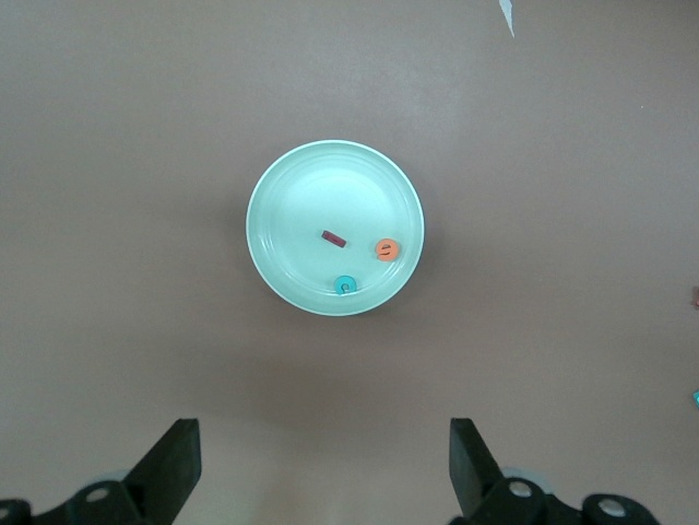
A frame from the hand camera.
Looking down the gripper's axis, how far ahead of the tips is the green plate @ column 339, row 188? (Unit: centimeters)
32.4 centimetres forward.
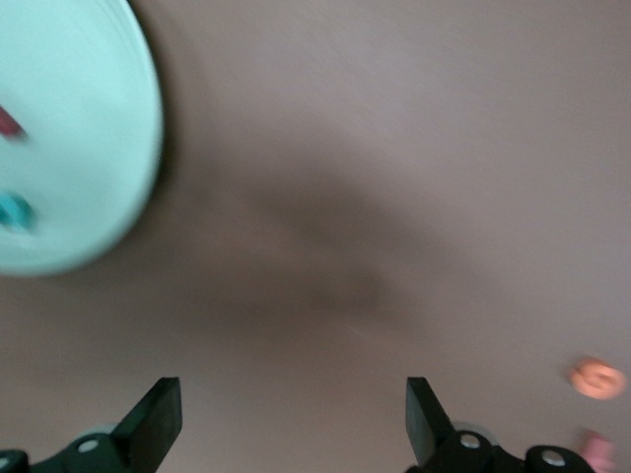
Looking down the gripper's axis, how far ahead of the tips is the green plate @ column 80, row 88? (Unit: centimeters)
6.5 centimetres forward.
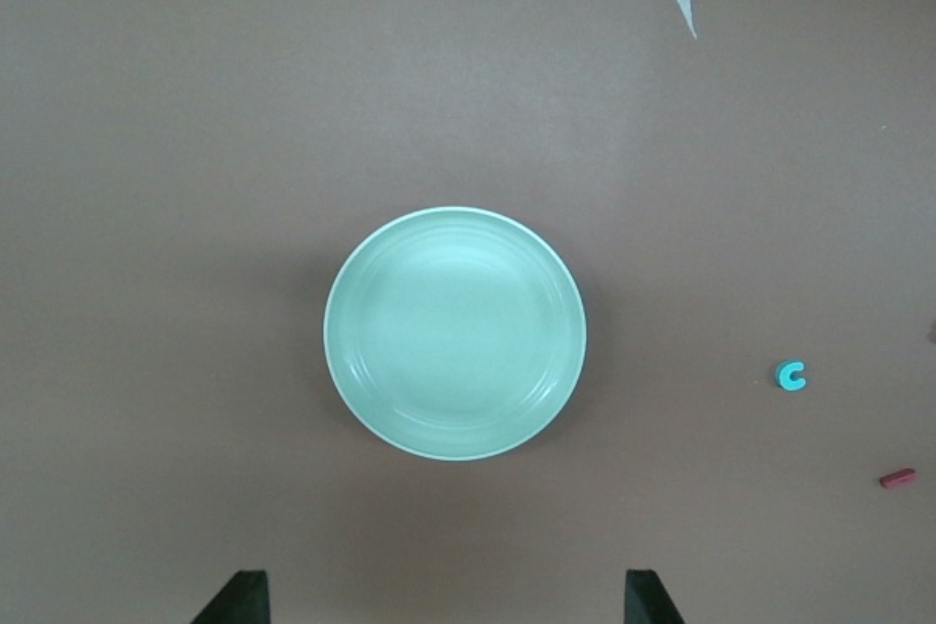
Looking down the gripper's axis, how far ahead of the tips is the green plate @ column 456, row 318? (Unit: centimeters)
31.2 centimetres forward.
